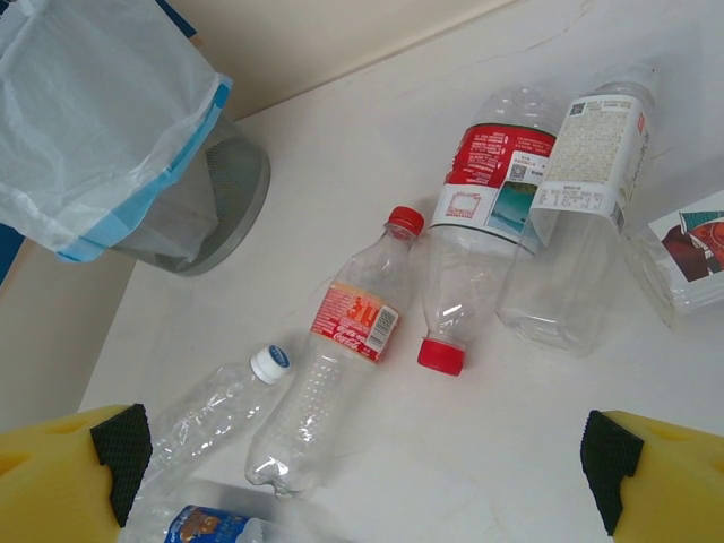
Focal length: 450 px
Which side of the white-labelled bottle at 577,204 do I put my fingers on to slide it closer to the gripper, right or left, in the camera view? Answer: right
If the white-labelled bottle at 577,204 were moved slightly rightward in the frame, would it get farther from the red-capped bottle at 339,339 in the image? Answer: yes
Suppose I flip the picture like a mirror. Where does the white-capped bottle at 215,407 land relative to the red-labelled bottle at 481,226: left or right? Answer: right
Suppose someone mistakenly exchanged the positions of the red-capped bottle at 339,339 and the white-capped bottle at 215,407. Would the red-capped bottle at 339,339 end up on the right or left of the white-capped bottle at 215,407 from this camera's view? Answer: left
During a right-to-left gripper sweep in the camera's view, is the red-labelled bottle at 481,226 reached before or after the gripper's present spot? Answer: before
